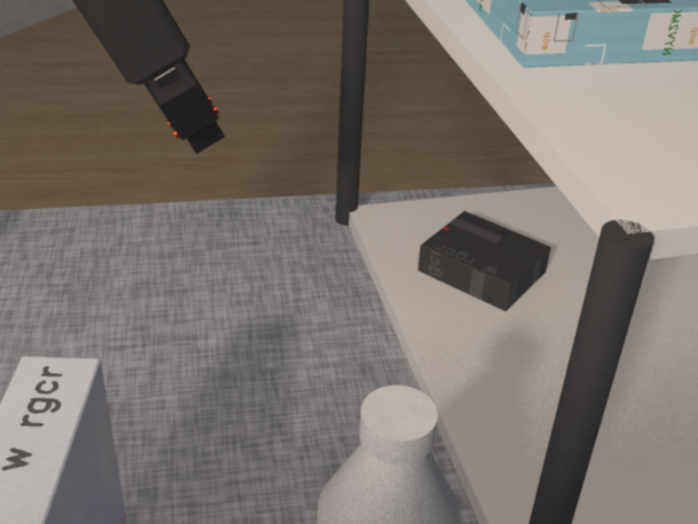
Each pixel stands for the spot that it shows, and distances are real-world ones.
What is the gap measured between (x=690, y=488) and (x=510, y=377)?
139 millimetres

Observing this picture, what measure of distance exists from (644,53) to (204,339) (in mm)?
374

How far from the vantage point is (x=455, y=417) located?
0.600 m

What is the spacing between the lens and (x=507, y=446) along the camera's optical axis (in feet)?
1.904

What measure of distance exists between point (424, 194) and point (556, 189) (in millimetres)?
125

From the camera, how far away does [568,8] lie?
452mm

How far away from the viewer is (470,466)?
56.6 centimetres

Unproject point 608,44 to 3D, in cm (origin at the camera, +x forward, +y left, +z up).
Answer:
(46.5, -13.5, 11.4)

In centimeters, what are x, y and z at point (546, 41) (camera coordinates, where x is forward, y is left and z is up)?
(45.7, -10.1, 11.3)

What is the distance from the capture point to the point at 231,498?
556 mm

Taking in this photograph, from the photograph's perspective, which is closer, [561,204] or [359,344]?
[359,344]

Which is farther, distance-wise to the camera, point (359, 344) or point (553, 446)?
point (359, 344)

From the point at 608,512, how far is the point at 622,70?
0.263 m

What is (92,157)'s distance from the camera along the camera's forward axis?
2.706 m

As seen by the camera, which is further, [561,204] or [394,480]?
[561,204]

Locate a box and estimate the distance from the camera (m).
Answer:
(484,260), 0.702 m

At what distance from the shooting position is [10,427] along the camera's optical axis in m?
0.373

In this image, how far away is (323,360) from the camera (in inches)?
26.03
